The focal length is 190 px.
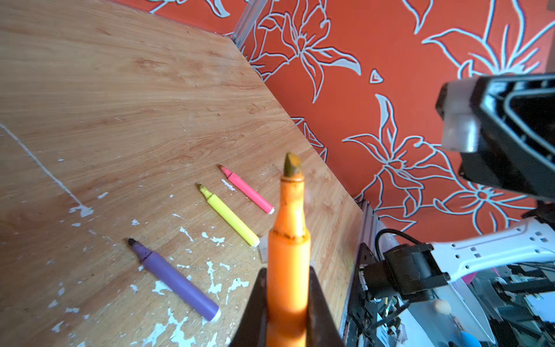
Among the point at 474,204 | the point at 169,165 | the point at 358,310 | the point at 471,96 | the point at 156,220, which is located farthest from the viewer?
the point at 474,204

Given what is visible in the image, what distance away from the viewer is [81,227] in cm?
18.9

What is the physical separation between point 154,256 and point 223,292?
3.63 inches

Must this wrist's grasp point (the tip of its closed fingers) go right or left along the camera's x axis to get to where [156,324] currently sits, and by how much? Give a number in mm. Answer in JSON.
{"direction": "left", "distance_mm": 121}

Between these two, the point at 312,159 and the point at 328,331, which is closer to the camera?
the point at 328,331

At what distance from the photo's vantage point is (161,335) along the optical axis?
7.34 inches

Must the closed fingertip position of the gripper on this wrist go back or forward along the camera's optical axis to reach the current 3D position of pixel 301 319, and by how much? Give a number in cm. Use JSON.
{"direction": "back", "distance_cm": 2.5}

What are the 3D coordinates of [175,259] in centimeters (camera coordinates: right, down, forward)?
(-12.5, 10.1, 22.6)

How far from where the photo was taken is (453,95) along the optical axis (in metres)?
0.103

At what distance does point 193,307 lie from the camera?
209mm

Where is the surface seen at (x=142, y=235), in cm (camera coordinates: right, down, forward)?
(-15.7, 7.2, 21.7)

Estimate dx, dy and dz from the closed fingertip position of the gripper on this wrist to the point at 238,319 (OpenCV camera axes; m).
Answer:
(-0.052, 0.123, 0.142)

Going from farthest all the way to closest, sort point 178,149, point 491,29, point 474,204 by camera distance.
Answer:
1. point 474,204
2. point 491,29
3. point 178,149

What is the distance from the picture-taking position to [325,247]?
41.3 cm

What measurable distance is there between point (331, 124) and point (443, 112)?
58.2 cm

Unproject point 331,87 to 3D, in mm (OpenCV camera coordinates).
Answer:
(163, -244, 640)

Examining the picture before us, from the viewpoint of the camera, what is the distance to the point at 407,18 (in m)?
0.506

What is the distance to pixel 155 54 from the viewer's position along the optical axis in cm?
38.1

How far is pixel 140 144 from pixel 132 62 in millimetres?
165

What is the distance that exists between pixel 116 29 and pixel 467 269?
731 mm

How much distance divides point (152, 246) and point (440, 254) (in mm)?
453

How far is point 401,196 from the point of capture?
2.110 feet

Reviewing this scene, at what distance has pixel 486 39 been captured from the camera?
0.455 metres

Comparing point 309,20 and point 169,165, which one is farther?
point 309,20

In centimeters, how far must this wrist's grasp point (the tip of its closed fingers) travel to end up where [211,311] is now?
16.9

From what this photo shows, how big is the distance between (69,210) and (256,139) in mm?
321

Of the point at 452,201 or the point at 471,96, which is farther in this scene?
the point at 452,201
